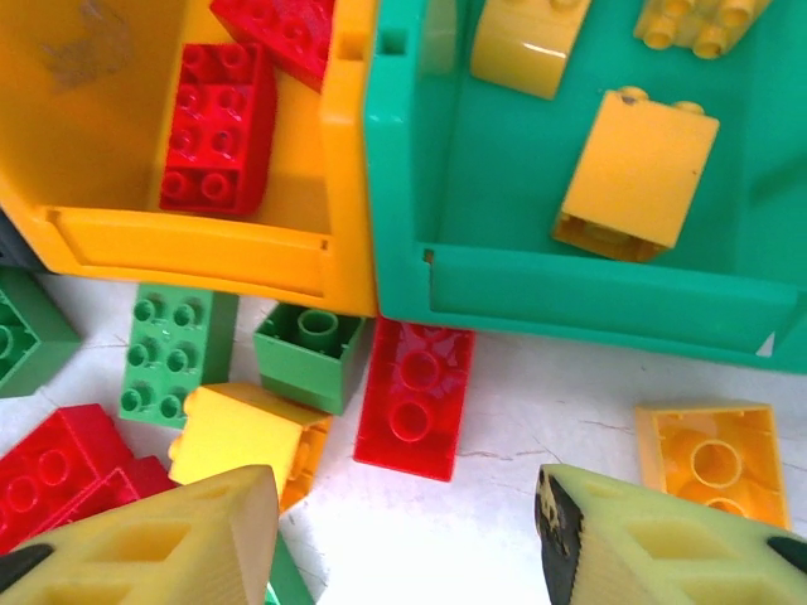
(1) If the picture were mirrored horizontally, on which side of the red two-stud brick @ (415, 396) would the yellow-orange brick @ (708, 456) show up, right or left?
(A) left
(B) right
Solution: (A) left
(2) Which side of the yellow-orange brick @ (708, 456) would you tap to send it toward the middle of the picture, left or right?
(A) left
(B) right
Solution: (B) right
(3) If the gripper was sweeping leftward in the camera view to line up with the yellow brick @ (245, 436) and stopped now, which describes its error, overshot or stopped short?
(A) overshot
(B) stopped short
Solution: (B) stopped short
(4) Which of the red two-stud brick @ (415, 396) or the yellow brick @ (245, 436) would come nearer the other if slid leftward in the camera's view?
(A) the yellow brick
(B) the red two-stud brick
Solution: (B) the red two-stud brick
